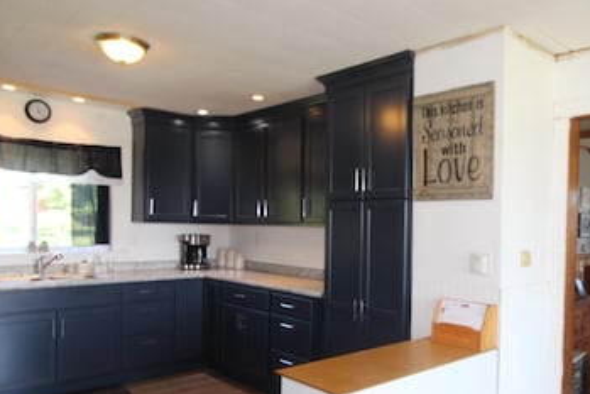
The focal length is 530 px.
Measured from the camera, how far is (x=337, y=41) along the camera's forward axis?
3.04 metres

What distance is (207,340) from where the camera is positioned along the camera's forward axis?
196 inches

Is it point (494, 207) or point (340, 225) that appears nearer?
point (494, 207)

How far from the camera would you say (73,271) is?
16.0 ft

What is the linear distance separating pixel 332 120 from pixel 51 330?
2686mm

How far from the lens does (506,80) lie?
265 cm

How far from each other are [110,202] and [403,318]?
3234mm

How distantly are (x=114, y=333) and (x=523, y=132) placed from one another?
3.56 metres

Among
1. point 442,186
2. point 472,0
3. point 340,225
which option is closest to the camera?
point 472,0

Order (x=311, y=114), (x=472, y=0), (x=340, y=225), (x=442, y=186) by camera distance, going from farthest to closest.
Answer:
(x=311, y=114), (x=340, y=225), (x=442, y=186), (x=472, y=0)

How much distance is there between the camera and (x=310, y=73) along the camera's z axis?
146 inches

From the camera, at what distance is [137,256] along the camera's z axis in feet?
17.5

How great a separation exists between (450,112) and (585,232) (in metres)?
4.47

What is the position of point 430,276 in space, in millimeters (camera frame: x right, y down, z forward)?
(778, 455, 2930)

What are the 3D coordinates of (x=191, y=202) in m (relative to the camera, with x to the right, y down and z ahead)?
(-0.96, 0.07, 5.29)

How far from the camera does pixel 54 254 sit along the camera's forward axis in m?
4.87

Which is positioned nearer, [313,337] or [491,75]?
[491,75]

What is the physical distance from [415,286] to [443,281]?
224 millimetres

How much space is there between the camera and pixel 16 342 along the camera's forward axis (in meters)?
4.11

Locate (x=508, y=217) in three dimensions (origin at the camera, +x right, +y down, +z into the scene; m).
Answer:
(1.11, 0.10, 2.63)

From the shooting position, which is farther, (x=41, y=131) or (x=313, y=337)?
(x=41, y=131)

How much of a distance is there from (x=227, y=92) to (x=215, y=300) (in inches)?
72.9

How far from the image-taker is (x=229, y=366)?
4.66 meters
